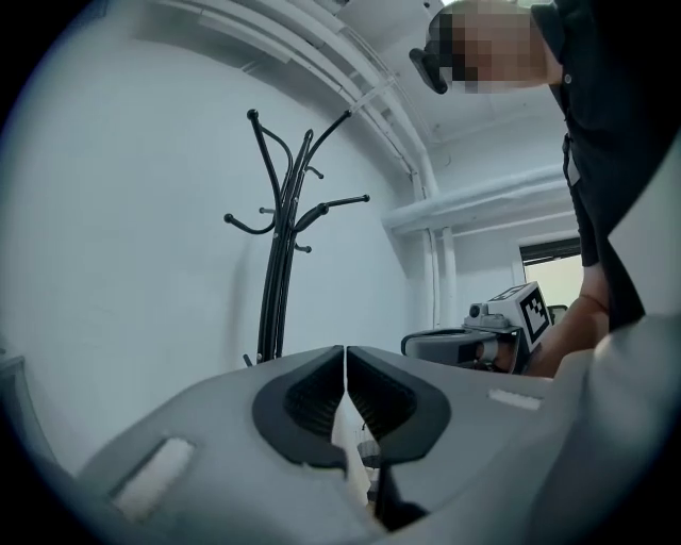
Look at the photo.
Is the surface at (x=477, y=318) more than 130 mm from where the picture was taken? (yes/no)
Yes

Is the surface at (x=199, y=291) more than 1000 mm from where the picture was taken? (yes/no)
No

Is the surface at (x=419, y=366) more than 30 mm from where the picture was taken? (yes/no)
Yes

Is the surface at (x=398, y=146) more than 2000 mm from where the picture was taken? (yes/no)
No

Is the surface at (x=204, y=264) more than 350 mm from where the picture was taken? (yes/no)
Yes

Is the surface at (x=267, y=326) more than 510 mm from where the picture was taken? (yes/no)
No

